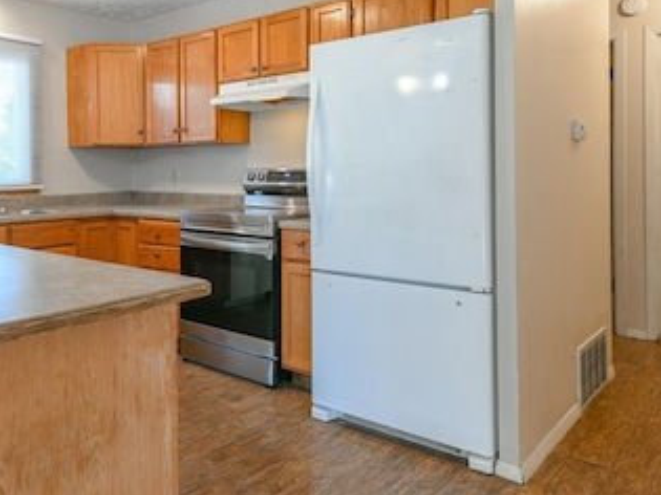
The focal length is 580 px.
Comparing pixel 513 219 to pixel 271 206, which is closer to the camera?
pixel 513 219

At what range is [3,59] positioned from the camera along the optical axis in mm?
3869

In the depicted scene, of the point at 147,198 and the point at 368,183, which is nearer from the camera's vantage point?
the point at 368,183

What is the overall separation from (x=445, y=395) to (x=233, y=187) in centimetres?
243

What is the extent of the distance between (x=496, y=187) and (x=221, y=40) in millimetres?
2381

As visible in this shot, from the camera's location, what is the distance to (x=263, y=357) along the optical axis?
332 centimetres

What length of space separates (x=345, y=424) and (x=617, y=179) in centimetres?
266

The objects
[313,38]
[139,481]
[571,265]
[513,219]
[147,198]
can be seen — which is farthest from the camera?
[147,198]

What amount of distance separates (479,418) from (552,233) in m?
0.84

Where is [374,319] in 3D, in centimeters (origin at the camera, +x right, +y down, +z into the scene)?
(18, 30, 267)

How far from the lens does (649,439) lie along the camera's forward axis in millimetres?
2801

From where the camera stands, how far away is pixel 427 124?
7.88ft

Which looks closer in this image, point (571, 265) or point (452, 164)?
point (452, 164)

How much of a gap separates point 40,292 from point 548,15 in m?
2.25

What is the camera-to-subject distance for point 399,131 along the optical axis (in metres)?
2.48

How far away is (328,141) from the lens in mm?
2700

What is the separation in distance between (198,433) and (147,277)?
1.48m

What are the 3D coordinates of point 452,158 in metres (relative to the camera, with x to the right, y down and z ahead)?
(0.47, -0.37, 2.36)

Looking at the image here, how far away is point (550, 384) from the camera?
267 cm

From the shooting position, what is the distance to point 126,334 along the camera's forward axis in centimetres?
138

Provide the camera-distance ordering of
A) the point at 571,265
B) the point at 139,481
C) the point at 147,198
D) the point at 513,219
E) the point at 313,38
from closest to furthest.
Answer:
the point at 139,481
the point at 513,219
the point at 571,265
the point at 313,38
the point at 147,198

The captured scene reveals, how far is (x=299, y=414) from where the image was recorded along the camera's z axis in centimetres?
298

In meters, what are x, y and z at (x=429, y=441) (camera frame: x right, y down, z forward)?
(0.39, 0.78, 2.61)
